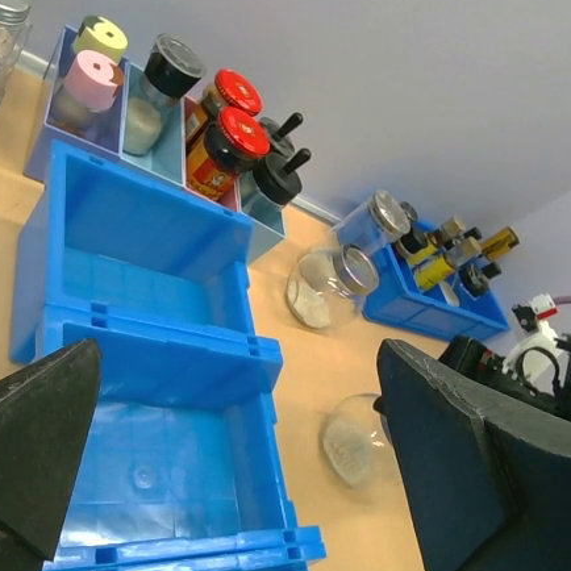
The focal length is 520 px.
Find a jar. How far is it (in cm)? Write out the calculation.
Location: (233, 141)
Edge pixels: (203, 135), (241, 173)
Size in the image = √((241 - 203)² + (173 - 135)²) = 54 px
True size ≈ 5.7 cm
Distance = focal length × true size / size in the image = 520 × 5.7 / 54 = 54.9 cm
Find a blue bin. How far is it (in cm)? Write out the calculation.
Location: (116, 245)
Edge pixels: (17, 253), (248, 247)
Size in the image = √((248 - 17)² + (253 - 247)²) = 231 px
True size ≈ 22.0 cm
Distance = focal length × true size / size in the image = 520 × 22.0 / 231 = 49.5 cm
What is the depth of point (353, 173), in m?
0.819
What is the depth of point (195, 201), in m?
0.473
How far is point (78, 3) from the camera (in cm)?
55.5
